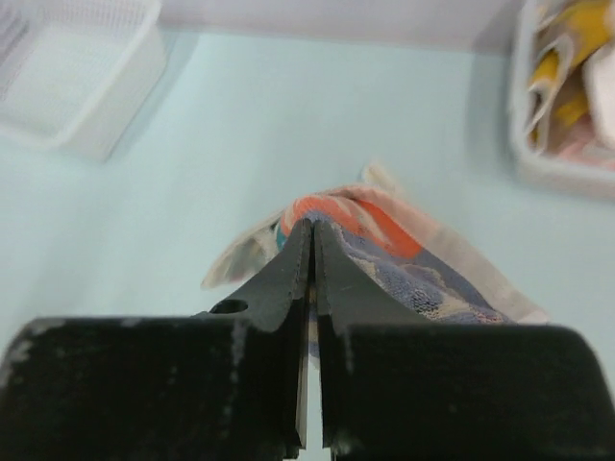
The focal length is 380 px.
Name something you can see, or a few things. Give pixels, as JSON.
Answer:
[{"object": "orange-teal-white print towel", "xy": [384, 240]}]

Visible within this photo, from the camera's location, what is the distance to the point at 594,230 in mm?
433

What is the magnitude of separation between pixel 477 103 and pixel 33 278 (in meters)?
0.667

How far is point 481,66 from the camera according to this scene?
1.706 feet

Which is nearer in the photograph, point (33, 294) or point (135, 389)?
point (135, 389)

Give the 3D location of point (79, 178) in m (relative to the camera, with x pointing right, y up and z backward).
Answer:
(-0.368, 0.081, -0.584)

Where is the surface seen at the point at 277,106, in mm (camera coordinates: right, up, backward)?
(-57, 189, -574)

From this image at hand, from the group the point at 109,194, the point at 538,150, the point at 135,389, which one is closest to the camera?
the point at 135,389

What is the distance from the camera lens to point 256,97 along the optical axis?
1.908ft

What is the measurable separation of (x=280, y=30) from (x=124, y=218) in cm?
34.8

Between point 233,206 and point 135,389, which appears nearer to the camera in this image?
point 135,389

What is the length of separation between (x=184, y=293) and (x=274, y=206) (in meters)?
0.162

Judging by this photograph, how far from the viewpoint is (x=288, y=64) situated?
56.9 centimetres

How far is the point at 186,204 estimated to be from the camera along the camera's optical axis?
0.538m

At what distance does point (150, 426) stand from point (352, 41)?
0.576 metres

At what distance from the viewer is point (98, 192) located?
1.855ft

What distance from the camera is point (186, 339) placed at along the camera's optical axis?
0.040 metres

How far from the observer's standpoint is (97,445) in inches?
1.47
